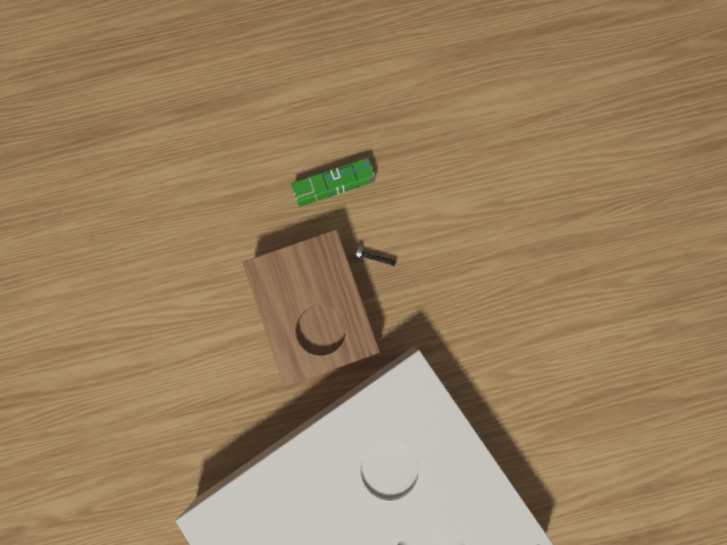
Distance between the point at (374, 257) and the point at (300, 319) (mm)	63 millimeters
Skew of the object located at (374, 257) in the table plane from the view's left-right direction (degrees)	16°
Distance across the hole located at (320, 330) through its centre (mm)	31 millimeters
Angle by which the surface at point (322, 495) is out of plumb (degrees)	90°
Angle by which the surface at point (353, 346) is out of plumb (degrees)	90°
